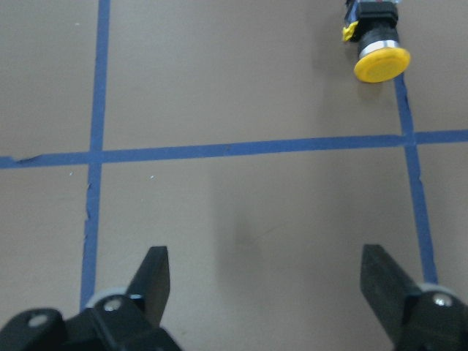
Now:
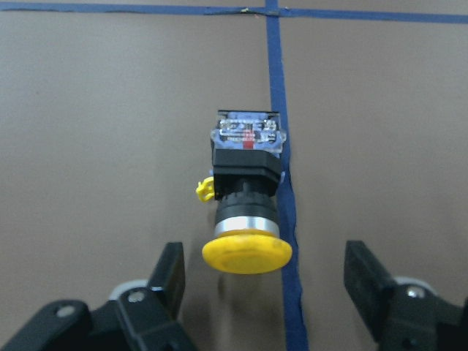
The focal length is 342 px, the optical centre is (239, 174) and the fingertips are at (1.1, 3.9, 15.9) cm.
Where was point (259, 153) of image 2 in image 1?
[387, 4]
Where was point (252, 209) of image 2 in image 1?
[384, 36]
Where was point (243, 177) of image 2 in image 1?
[377, 19]
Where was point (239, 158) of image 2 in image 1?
[375, 7]
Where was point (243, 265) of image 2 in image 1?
[380, 72]
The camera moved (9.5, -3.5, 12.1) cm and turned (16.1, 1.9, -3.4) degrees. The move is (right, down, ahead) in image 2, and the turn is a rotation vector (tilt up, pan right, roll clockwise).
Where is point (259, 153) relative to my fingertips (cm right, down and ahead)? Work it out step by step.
In image 1: (387, 4)
Lens distortion: small
With the camera's turn undone = (387, 4) rotated by (-16.1, -1.9, 3.4) degrees = (368, 121)
Parallax in x = 368 − 259 = 109 px
Pixels from centre = 368 − 239 = 129 px
Depth = (focal length × move right − pixels from centre × move ahead) ÷ parallax = (342 × 9.5 − 129 × 12.1) ÷ 109 = (3249 − 1560.9) ÷ 109 = 1688.1 ÷ 109 = 15.5 cm
Right of the camera = (x − centre x) × depth ÷ focal length = (259 − 239) × 15.5 ÷ 342 = 0.9 cm
Down from the camera = (y − centre y) × depth ÷ focal length = (153 − 174) × 15.5 ÷ 342 = -1.0 cm
From the fingertips = (right, down, depth) − fingertips = (0.9, -1.0, 15.5) − (1.1, 3.9, 15.9) = (-0.2, -4.9, -0.4) cm
Between the fingers? no
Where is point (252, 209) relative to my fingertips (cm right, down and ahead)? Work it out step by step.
In image 1: (384, 36)
Lens distortion: small
With the camera's turn undone = (384, 36) rotated by (-16.1, -1.9, 3.4) degrees = (367, 147)
Parallax in x = 367 − 252 = 115 px
Pixels from centre = 367 − 239 = 128 px
Depth = (focal length × move right − pixels from centre × move ahead) ÷ parallax = (342 × 9.5 − 128 × 12.1) ÷ 115 = (3249 − 1548.8) ÷ 115 = 1700.2 ÷ 115 = 14.8 cm
Right of the camera = (x − centre x) × depth ÷ focal length = (252 − 239) × 14.8 ÷ 342 = 0.6 cm
Down from the camera = (y − centre y) × depth ÷ focal length = (209 − 174) × 14.8 ÷ 342 = 1.5 cm
From the fingertips = (right, down, depth) − fingertips = (0.6, 1.5, 14.8) − (1.1, 3.9, 15.9) = (-0.5, -2.4, -1.1) cm
Between the fingers? no
